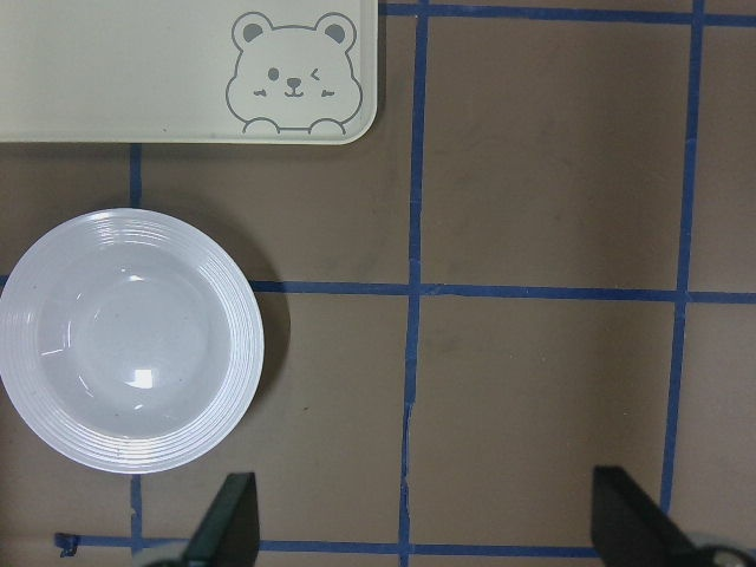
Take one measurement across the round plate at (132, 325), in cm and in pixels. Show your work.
True size: about 22.5 cm
Opposite edges: (131, 209), (131, 473)
Apparent size = 473 - 209 = 264 px
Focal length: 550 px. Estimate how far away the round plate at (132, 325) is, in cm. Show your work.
Distance from the camera = focal length * true size / apparent size = 550 * 22.5 / 264 = 46.9 cm
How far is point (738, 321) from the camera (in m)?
0.495
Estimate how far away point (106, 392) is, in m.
0.484
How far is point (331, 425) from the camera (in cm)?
50.0
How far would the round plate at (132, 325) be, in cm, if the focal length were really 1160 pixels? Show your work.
Distance from the camera = focal length * true size / apparent size = 1160 * 22.5 / 264 = 98.9 cm
